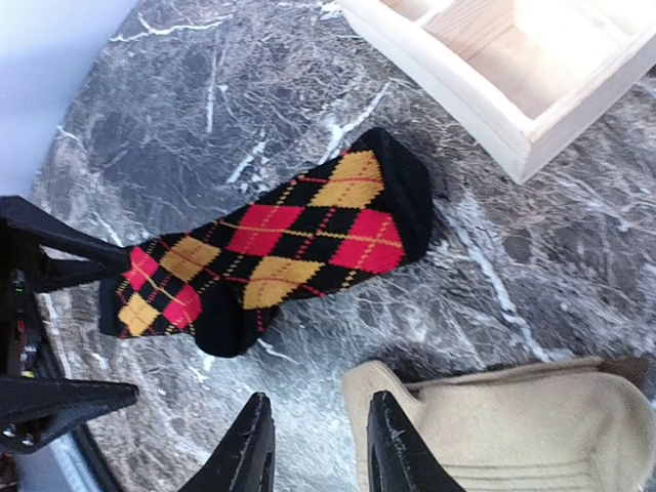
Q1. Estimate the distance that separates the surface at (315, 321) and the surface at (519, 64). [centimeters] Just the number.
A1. 19.4

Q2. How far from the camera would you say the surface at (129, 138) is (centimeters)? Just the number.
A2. 31.8

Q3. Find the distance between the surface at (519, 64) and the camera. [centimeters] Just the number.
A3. 16.3

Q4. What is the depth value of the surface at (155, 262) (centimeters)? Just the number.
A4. 25.7

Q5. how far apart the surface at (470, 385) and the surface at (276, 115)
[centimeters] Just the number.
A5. 20.7

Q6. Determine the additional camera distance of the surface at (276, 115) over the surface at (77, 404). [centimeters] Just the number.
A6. 12.4

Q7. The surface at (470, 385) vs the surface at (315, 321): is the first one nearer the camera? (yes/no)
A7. Yes.

